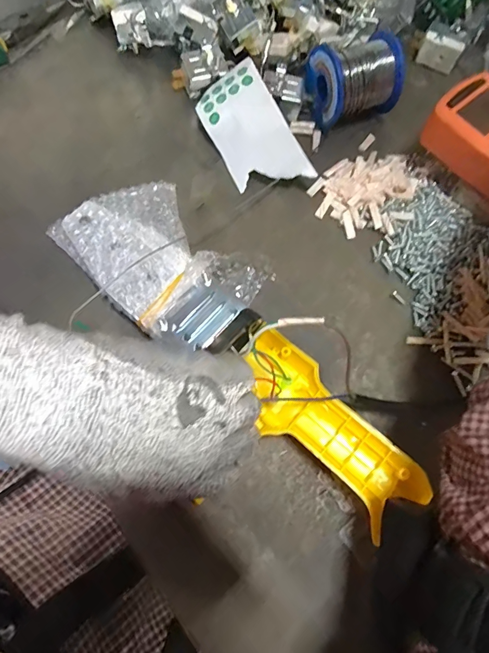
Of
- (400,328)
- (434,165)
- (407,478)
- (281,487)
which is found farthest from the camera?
(434,165)

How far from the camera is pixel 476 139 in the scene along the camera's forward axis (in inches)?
11.86

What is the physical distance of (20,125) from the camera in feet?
1.187

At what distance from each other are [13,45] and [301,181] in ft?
0.984

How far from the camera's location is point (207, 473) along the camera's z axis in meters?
0.201

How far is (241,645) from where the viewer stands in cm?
25.0

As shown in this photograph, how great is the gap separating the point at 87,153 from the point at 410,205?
0.280 metres

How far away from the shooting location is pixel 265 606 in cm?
25.9

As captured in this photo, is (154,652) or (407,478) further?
(154,652)

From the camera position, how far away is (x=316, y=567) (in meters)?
0.267

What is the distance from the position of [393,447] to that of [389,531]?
5.4cm

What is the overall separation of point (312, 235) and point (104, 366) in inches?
9.22

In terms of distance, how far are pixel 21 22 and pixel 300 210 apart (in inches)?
12.40

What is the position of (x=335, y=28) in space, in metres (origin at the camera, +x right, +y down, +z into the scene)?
(0.085, -0.278, 0.378)

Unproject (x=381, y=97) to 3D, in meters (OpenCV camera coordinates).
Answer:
(0.119, -0.200, 0.353)

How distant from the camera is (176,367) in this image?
176 mm

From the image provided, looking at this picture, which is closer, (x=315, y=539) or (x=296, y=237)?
(x=315, y=539)

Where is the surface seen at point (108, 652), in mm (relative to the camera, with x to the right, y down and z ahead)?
(-116, 277, 344)

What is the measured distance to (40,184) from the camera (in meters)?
0.335

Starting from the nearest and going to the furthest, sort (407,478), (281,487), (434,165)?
(407,478) < (281,487) < (434,165)

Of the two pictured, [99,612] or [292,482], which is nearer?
[292,482]

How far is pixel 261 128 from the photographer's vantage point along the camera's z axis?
1.095 feet

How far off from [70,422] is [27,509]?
303 mm
